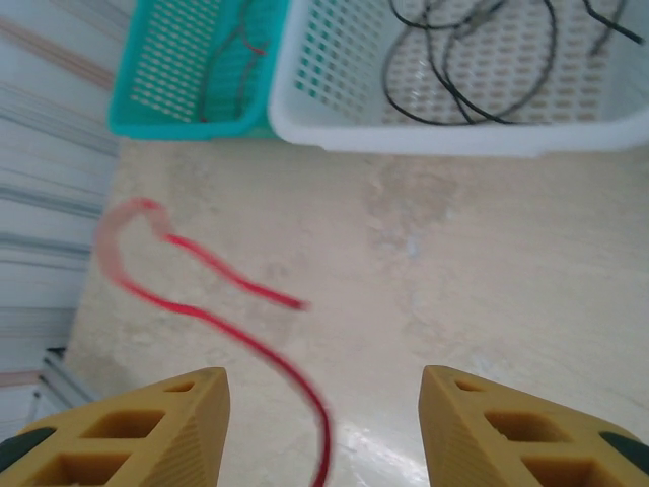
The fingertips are 9.6in off the table.
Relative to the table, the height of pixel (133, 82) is 3.6in.
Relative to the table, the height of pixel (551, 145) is 4.1in.
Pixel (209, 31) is 0.7in above the table.
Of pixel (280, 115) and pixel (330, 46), pixel (330, 46) is lower.
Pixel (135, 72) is 3.6in above the table.
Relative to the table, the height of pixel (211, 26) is 0.7in.
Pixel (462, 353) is 0.0in above the table.
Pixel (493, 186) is 0.0in above the table.
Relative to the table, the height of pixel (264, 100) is 4.1in.
